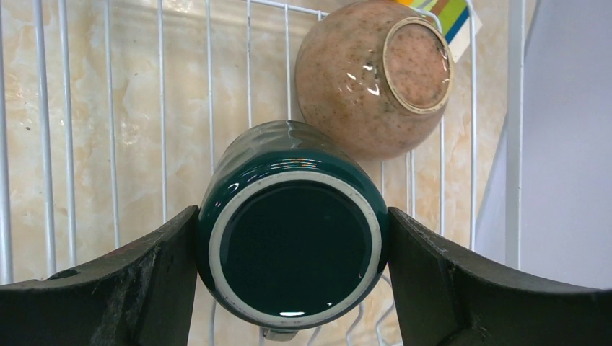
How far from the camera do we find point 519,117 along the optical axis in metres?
0.227

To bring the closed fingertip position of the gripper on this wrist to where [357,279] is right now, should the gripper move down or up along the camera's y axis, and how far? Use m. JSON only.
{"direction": "down", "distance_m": 0.023}

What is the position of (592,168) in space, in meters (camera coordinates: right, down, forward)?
(0.313, -0.007, 0.338)

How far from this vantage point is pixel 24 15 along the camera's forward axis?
0.189m

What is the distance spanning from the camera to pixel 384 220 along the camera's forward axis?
131mm

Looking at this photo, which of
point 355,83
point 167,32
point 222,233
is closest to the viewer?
point 222,233

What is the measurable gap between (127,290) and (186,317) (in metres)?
0.047

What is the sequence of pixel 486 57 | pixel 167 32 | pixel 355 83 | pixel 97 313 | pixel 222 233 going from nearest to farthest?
pixel 97 313
pixel 222 233
pixel 355 83
pixel 167 32
pixel 486 57

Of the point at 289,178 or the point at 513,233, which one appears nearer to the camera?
the point at 289,178

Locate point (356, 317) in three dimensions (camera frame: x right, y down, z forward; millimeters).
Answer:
(49, 141, 308)

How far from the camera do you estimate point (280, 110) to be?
10.43 inches

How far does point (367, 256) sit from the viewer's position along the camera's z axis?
13.0cm

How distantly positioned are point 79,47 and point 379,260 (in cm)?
22.6

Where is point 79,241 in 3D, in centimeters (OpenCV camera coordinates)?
(-15.0, 4.4, 20.5)

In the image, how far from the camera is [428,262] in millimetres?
99

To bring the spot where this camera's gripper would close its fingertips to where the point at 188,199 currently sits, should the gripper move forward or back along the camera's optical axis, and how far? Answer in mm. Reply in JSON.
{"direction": "forward", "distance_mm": 85}

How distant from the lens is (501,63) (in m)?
0.400

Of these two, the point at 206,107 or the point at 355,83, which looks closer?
the point at 355,83

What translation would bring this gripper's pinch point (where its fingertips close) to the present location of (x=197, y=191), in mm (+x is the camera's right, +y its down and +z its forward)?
(-79, -8, 88)

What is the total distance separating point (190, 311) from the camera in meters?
0.120

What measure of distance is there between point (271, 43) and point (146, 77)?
0.102 m

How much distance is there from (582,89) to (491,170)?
0.141 m

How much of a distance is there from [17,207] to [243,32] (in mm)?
195

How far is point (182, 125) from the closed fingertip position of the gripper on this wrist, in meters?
0.133

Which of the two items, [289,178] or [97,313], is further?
[289,178]

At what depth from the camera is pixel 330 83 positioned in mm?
209

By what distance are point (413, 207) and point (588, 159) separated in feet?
0.678
